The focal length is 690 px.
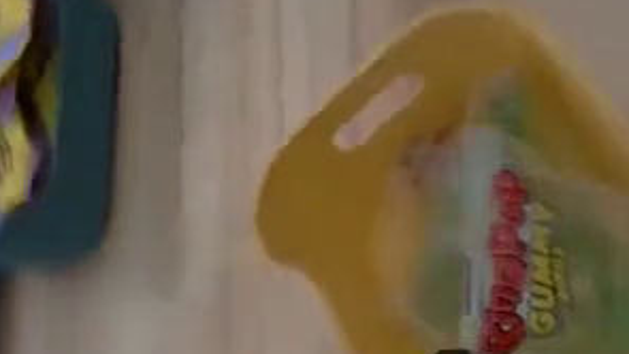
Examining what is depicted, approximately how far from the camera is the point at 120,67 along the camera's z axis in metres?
0.365

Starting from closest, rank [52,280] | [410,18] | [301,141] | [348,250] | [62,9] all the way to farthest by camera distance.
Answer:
[301,141], [348,250], [410,18], [62,9], [52,280]

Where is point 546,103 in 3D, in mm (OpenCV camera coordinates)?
(65, -21, 192)

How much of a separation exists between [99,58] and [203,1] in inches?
2.30

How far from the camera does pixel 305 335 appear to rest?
26.6 cm

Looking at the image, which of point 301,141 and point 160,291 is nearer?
point 301,141

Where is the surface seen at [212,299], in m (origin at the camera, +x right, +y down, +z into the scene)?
(-0.043, 0.053, 0.298)

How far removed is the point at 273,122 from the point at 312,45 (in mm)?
35

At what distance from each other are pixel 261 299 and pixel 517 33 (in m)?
0.150

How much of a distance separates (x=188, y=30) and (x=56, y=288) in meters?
0.144

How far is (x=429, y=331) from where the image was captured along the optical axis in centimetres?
23.0

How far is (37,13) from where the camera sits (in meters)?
0.336

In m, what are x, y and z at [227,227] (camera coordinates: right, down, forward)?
(-0.037, 0.022, 0.302)

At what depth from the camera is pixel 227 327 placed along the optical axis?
0.950ft

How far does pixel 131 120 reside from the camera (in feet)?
1.154

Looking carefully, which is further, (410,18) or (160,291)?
(160,291)

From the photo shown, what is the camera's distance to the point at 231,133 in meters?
0.312

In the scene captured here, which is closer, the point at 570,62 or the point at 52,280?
the point at 570,62

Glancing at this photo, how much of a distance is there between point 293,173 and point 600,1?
4.63 inches

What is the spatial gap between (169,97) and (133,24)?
5.1 centimetres

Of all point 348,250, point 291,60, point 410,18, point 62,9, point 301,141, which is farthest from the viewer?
point 62,9

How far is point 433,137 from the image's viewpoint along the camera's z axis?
0.227m

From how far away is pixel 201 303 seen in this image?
11.85 inches
